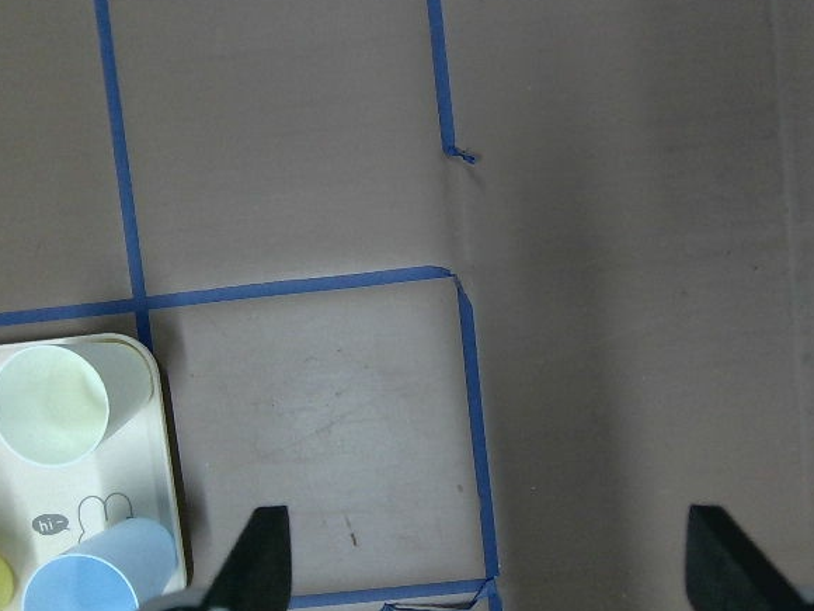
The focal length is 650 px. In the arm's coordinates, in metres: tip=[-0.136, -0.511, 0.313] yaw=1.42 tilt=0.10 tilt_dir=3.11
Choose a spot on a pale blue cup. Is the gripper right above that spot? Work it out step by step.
Pale blue cup: at (124, 573)
Spot straight below the gripper: (470, 356)
Offset right in the image ≈ -0.226 m
Offset up in the image ≈ -0.125 m
Image right, in the arm's axes = (cos(yaw), sin(yaw)) = (cos(1.42), sin(1.42)) = (0.150, 0.989)
Image up, in the arm's axes = (-sin(yaw), cos(yaw)) = (-0.989, 0.150)
Move = offset right × image right + offset up × image up = -0.226 × (0.150, 0.989) + (-0.125) × (-0.989, 0.150) = (0.090, -0.242) m
Goal = tip + move = (-0.136, -0.511) + (0.090, -0.242) = (-0.046, -0.753) m
Distance to move = √(0.090² + (-0.242)²) = 0.258 m
Lined up (within 0.02 m)? 0.258 ≥ 0.02, so no
